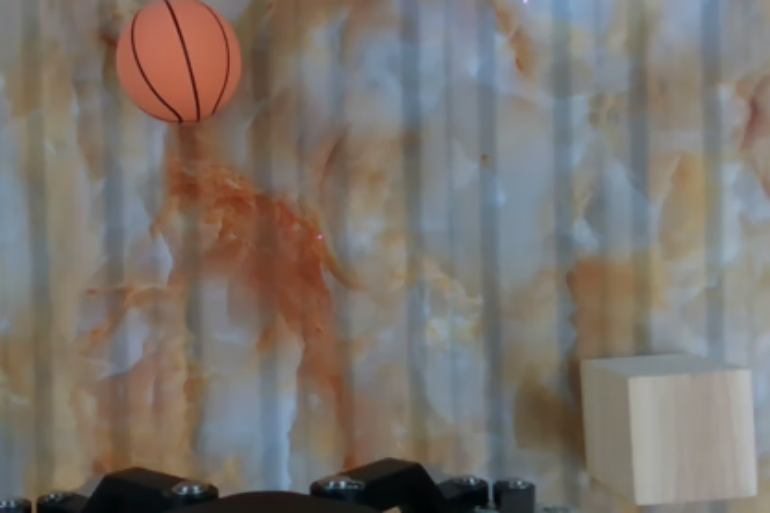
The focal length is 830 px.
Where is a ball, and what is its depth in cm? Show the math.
Position in the image: (178, 54)
Edges: (135, 16), (224, 105)
Size in the image = √((224 - 135)² + (105 - 16)²) = 126 px
True size ≈ 5.8 cm
Distance from the camera = focal length × true size / size in the image = 830 × 5.8 / 126 = 38.2 cm
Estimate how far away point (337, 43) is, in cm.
44.5
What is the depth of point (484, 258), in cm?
44.9
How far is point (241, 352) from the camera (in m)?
0.449
